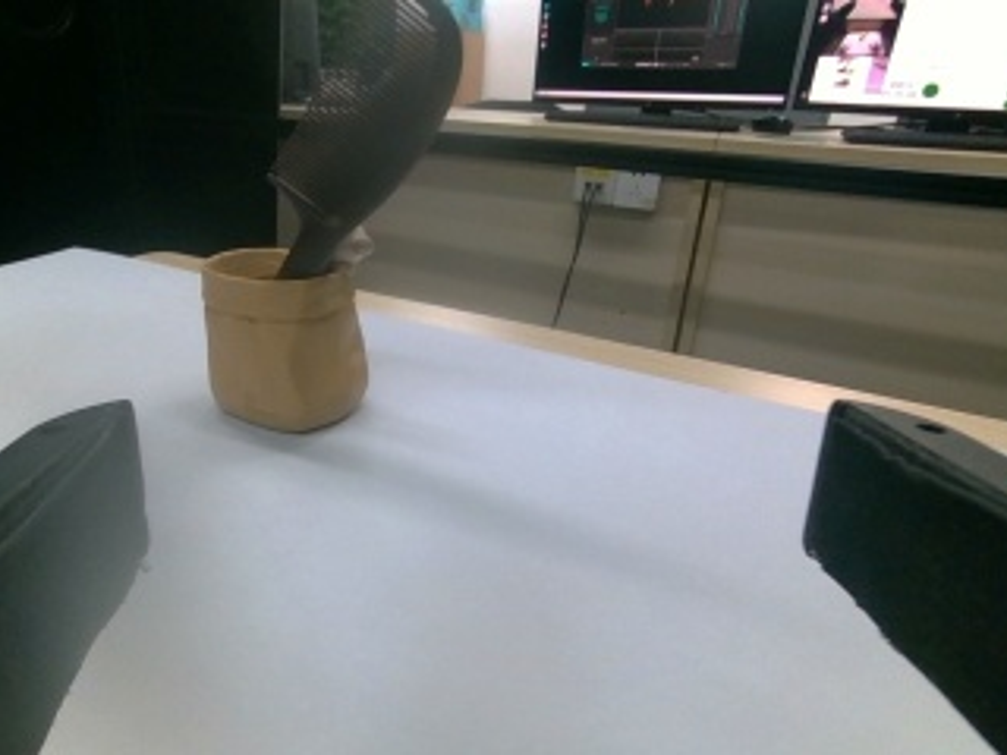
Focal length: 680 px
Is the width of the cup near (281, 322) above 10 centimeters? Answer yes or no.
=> No
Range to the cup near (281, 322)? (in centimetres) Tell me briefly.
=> It's roughly 31.9 centimeters from the lens.
